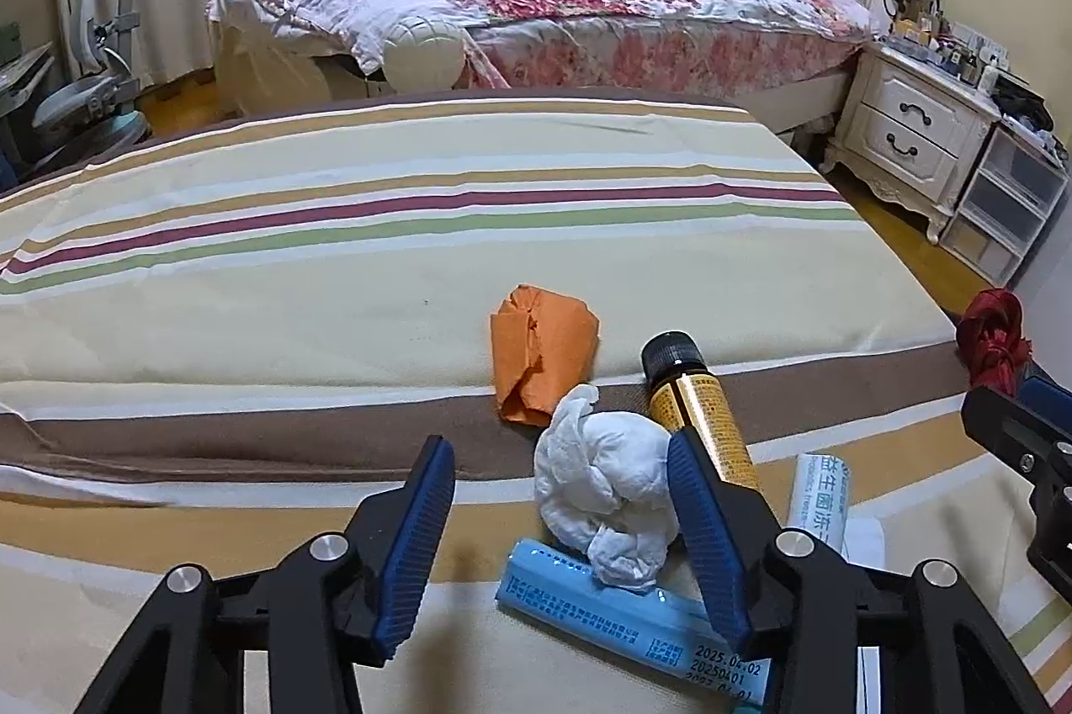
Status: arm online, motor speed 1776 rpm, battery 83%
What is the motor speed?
1776 rpm
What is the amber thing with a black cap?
A small bottle
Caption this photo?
Gripper over litter on striped cloth
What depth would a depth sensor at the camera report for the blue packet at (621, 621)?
108 mm.
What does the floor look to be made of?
It looks like wood.
